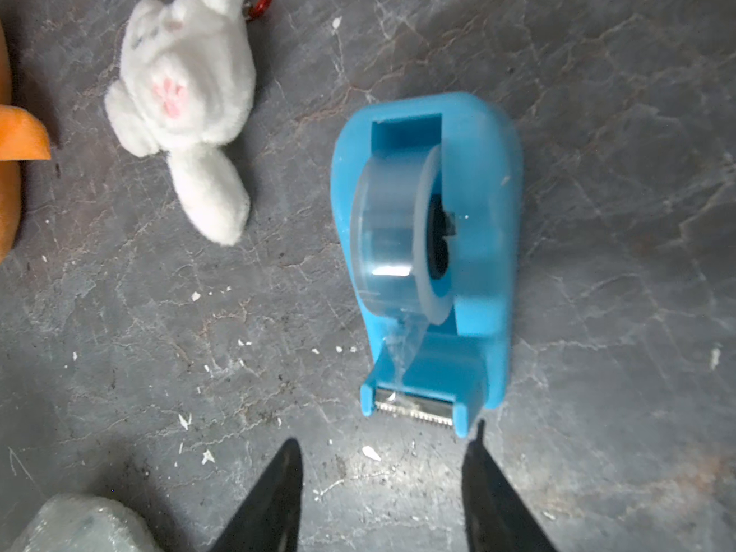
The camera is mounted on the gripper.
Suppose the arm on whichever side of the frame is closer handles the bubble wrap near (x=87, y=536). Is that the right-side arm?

no

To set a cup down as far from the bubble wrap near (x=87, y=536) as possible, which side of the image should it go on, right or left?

right

